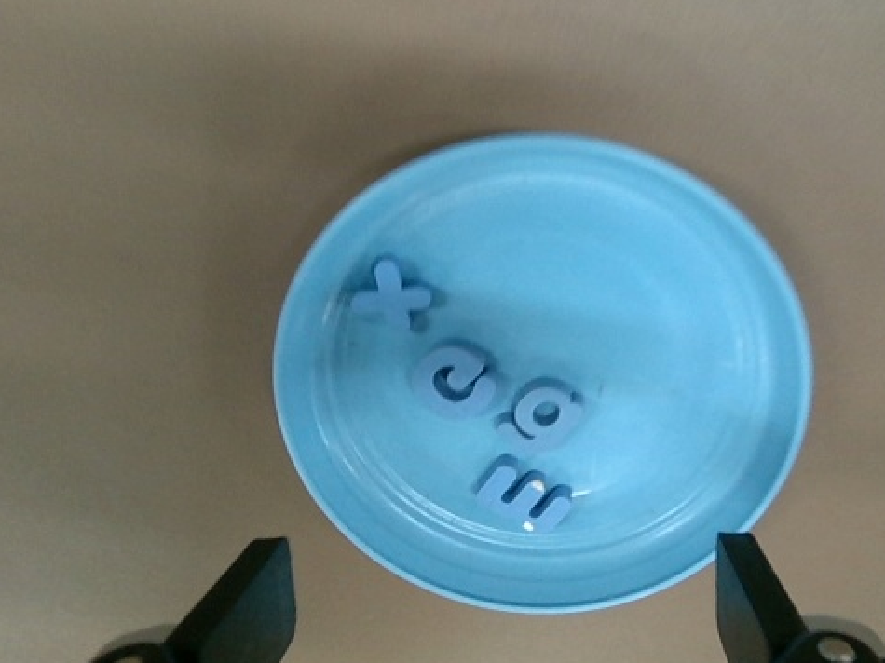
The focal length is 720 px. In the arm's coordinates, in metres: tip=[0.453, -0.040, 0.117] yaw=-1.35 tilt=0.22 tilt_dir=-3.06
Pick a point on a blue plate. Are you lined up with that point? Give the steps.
Blue plate: at (544, 367)
Spot straight below the gripper: (529, 337)
Offset right in the image ~ 0.006 m
Offset up in the image ~ -0.013 m
Image right, in the arm's axes = (cos(yaw), sin(yaw)) = (cos(-1.35), sin(-1.35)) = (0.219, -0.976)
Image up, in the arm's axes = (-sin(yaw), cos(yaw)) = (0.976, 0.219)
Move = offset right * image right + offset up * image up = 0.006 * (0.219, -0.976) + (-0.013) * (0.976, 0.219) = (-0.011, -0.009) m
New position = tip + move = (0.453, -0.040) + (-0.011, -0.009) = (0.442, -0.049) m
Length of the move = sqrt((-0.011)**2 + (-0.009)**2) = 0.014 m
Lined up (within 0.02 m)? 0.014 < 0.02, so yes
